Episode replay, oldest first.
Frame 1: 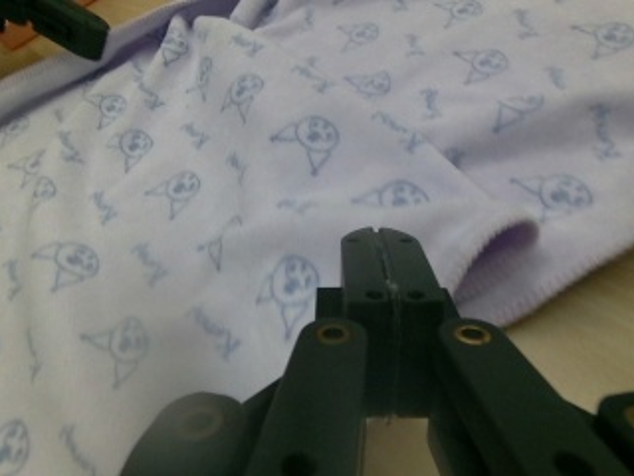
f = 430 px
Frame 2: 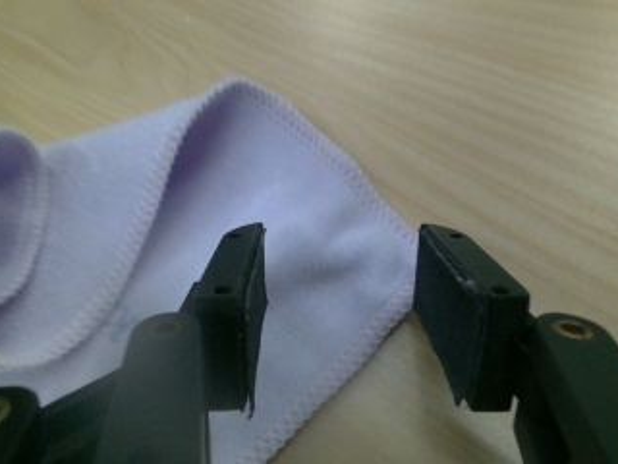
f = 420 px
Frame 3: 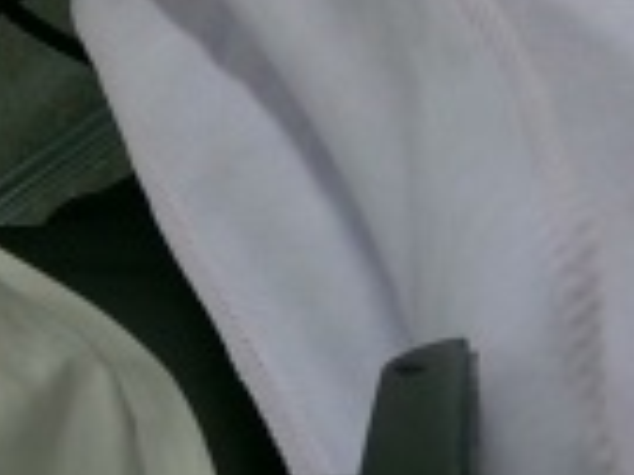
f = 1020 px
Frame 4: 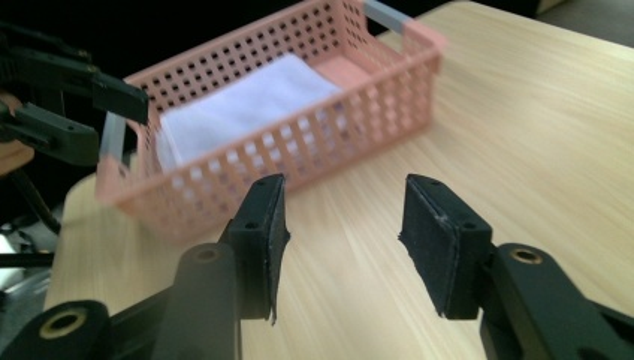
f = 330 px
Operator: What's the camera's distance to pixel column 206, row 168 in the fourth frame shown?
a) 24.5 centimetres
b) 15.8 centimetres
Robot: a) 24.5 centimetres
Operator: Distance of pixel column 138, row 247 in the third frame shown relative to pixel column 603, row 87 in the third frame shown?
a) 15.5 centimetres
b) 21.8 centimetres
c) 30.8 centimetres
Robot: b) 21.8 centimetres
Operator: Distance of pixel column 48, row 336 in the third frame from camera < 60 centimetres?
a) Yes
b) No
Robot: a) Yes
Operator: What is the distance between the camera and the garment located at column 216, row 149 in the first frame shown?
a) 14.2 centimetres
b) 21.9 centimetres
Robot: b) 21.9 centimetres
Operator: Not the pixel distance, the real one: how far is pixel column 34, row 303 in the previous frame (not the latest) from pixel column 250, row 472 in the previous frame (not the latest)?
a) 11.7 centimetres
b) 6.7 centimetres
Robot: a) 11.7 centimetres
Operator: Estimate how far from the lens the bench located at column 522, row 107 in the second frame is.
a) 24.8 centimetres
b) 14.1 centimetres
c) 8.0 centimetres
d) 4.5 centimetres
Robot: b) 14.1 centimetres
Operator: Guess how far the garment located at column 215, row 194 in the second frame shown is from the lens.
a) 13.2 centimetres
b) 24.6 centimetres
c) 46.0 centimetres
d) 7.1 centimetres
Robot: a) 13.2 centimetres
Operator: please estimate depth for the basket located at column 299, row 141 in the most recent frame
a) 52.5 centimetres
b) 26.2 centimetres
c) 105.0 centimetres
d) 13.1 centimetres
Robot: b) 26.2 centimetres
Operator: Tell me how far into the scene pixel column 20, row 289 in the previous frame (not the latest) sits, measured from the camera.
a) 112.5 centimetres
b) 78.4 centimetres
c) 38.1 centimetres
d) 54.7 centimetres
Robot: c) 38.1 centimetres
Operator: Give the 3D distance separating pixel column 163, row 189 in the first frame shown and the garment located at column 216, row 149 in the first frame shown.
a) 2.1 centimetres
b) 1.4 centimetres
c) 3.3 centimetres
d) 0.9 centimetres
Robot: c) 3.3 centimetres
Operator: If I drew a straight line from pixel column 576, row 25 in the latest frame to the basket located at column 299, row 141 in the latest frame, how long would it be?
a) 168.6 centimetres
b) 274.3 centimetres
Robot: a) 168.6 centimetres
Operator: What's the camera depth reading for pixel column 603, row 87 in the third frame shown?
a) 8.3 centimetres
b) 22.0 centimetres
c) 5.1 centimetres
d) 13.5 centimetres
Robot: b) 22.0 centimetres
